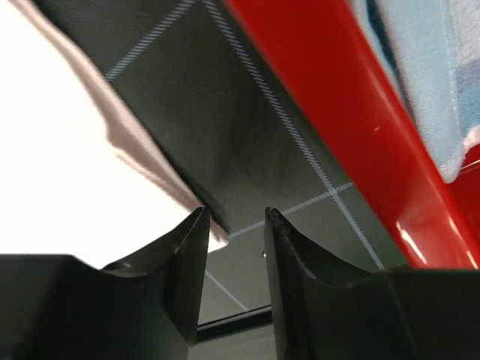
left or right for the light-blue towel located at (427, 61)
Return JSON.
=> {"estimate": "right"}
